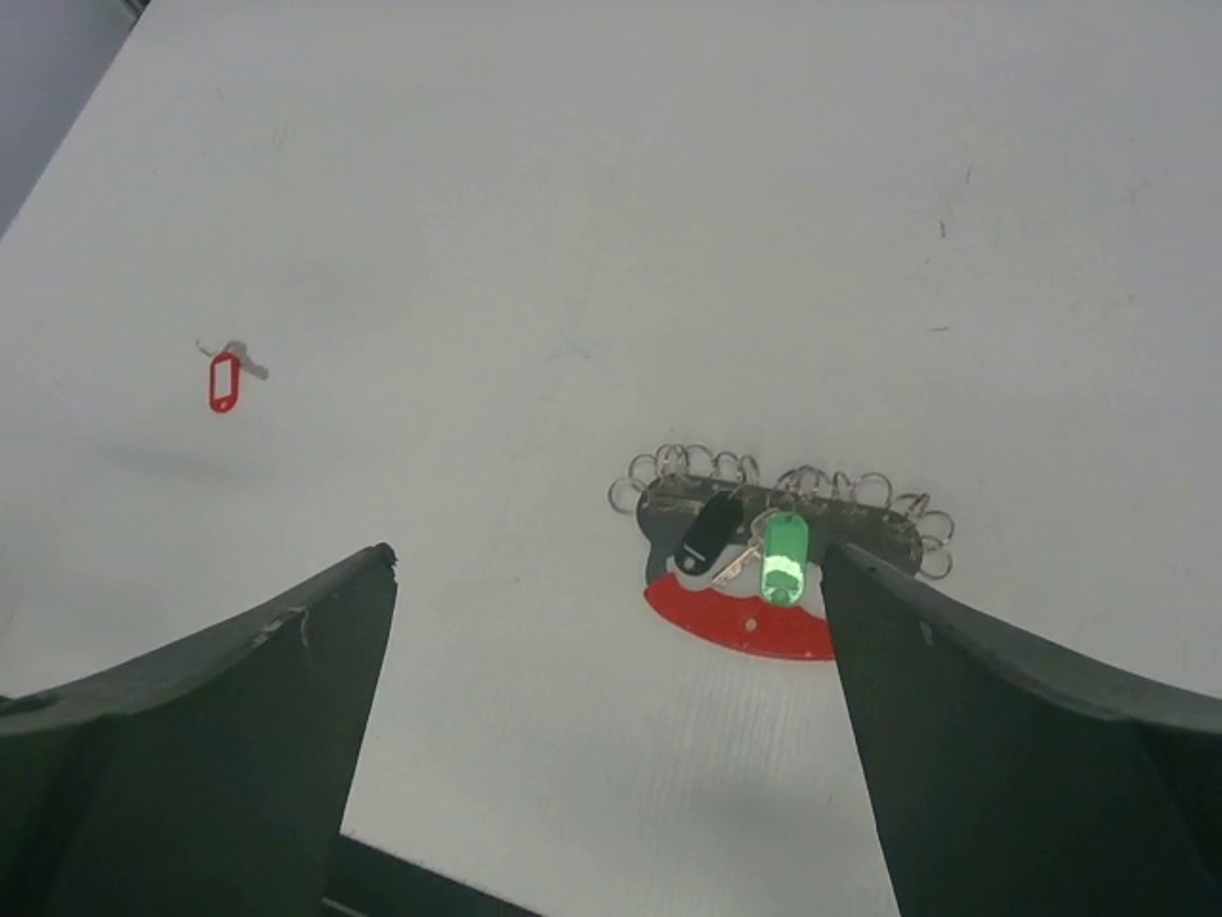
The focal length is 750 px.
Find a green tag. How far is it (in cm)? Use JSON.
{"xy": [787, 535], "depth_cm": 38.1}
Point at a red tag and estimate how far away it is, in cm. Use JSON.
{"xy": [226, 367], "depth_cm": 54.3}
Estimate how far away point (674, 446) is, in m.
0.42
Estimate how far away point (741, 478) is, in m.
0.41
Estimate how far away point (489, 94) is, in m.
0.58
